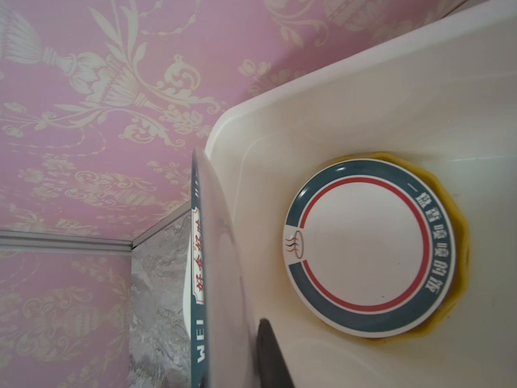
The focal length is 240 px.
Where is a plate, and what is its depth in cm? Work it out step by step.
Pixel: (368, 239)
Edges: (309, 308), (429, 188)
Size in the image = √((429 − 309)² + (308 − 188)²) = 170 px
True size ≈ 17.6 cm
Distance from the camera = focal length × true size / size in the image = 240 × 17.6 / 170 = 24.8 cm
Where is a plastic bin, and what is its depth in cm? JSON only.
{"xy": [463, 97], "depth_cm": 17.2}
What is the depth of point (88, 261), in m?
0.764
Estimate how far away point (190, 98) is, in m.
0.352
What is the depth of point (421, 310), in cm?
22.2
